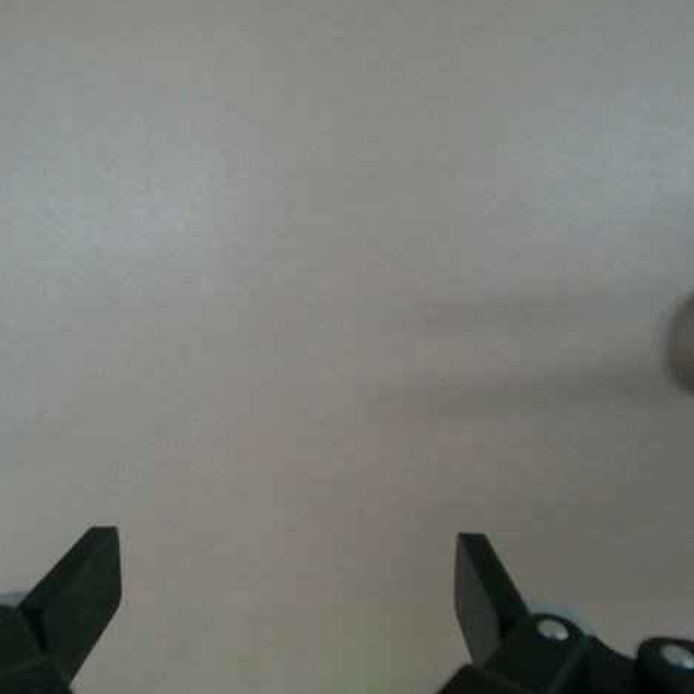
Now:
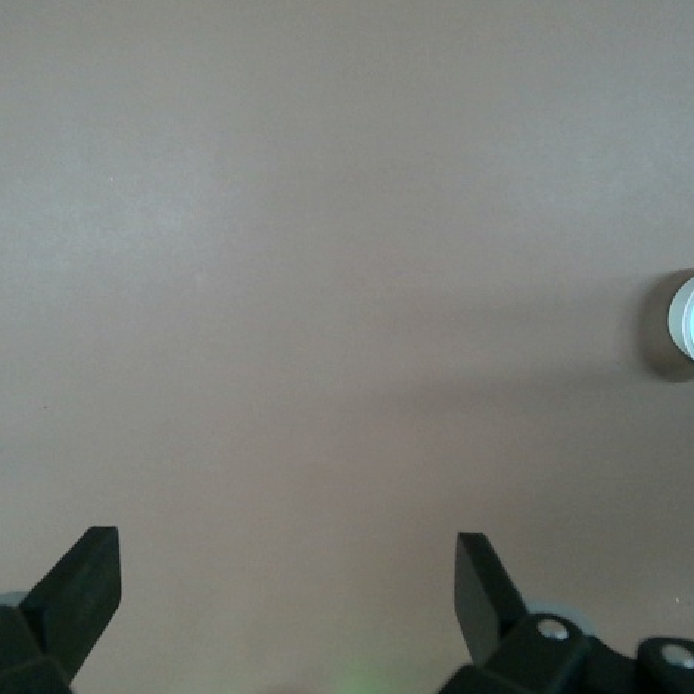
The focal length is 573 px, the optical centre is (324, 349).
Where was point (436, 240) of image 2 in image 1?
[457, 247]
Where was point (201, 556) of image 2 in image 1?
[200, 574]
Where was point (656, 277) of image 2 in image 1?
[691, 291]
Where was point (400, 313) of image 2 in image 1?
[416, 323]
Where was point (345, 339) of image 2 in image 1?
[358, 349]
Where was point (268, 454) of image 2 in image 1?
[274, 469]
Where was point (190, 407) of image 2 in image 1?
[192, 417]
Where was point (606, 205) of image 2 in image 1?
[638, 213]
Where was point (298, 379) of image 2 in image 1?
[307, 390]
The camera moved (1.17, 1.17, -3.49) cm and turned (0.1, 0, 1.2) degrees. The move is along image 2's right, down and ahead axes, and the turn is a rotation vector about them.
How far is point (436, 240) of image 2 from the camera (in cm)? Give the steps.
Match in image 1: (457, 247)
Lens distortion: small
Without the rotation = (457, 247) rotated by (-0.1, 0, -1.2) degrees = (455, 245)
Shift in x = 455 - 436 = 19 px
Pixels from centre = 455 - 324 = 131 px
Depth = (focal length * move right - pixels from centre * move ahead) / shift = (573 * 1.17 - 131 * (-3.49)) / 19 = (670.41 - (-457.19)) / 19 = 1127.6 / 19 = 59.3 cm
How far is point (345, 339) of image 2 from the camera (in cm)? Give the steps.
Match in image 1: (358, 349)
Lens distortion: small
Without the rotation = (358, 349) rotated by (-0.1, 0, -1.2) degrees = (358, 349)
Shift in x = 358 - 345 = 13 px
Pixels from centre = 358 - 324 = 34 px
Depth = (focal length * move right - pixels from centre * move ahead) / shift = (573 * 1.17 - 34 * (-3.49)) / 13 = (670.41 - (-118.66)) / 13 = 789.07 / 13 = 60.7 cm
